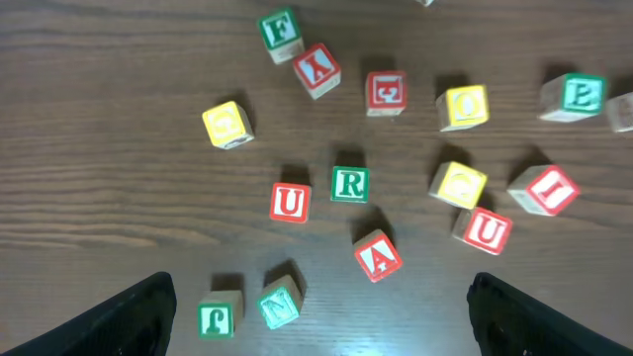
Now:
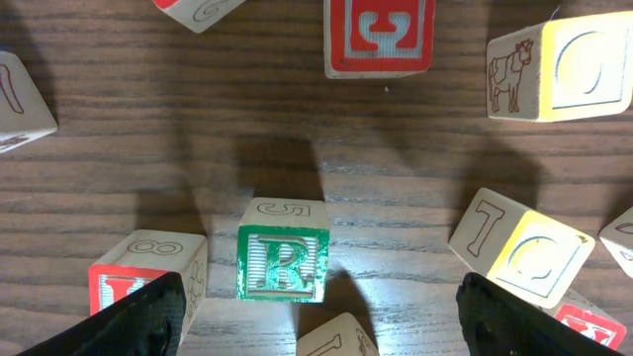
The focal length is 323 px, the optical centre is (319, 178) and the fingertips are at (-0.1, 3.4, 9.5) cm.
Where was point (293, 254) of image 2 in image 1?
[355, 180]
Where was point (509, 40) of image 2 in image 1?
[440, 97]
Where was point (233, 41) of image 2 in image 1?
[329, 102]
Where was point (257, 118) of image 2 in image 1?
[338, 133]
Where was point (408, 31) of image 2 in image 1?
[396, 93]
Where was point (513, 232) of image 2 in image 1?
[447, 172]
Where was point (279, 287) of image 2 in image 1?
[349, 195]
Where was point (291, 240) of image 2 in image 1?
[354, 173]
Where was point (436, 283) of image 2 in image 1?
[424, 214]
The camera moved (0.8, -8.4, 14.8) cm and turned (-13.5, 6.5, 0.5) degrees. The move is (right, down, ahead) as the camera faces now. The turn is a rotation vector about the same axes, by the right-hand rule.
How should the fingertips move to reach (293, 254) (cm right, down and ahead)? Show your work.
In image 1: (355, 180)
Lens distortion: small
Corrected for the turn = (355, 180) rotated by (13.5, -6.5, -0.5) degrees = (318, 103)
Disparity in y = 103 - 254 = -151 px
Pixels from centre = 103 - 178 = -75 px
Depth = (focal length × move down - pixels from centre × move ahead) / disparity = (323 × (-8.4) - (-75) × 14.8) / (-151) = (-2713.2 - (-1110)) / (-151) = -1603.2 / (-151) = 10.6 cm
Right of the camera = (x - centre x) × depth / focal length = (293 - 319) × 10.6 / 323 = -0.9 cm
Down from the camera = (y - centre y) × depth / focal length = (254 - 178) × 10.6 / 323 = 2.5 cm
Offset = (right, down, depth) - fingertips = (-0.9, 2.5, 10.6) - (-0.1, 3.4, 9.5) = (-0.8, -0.9, 1.1) cm
If I closed now, would that point be between the fingertips? maybe
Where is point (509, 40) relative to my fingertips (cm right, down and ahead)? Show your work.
In image 1: (440, 97)
Lens distortion: small
Corrected for the turn = (440, 97) rotated by (13.5, -6.5, -0.5) degrees = (408, 13)
Disparity in x = 408 - 509 = -101 px
Pixels from centre = 408 - 319 = 89 px
Depth = (focal length × move right - pixels from centre × move ahead) / disparity = (323 × 0.8 - 89 × 14.8) / (-101) = (258.4 - 1317.2) / (-101) = -1058.8 / (-101) = 10.5 cm
Right of the camera ≈ 6.3 cm
Down from the camera ≈ -4.6 cm
Offset = (right, down, depth) - fingertips = (6.3, -4.6, 10.5) - (-0.1, 3.4, 9.5) = (6.4, -8.0, 1.0) cm
If I closed now, would that point be between the fingertips? no
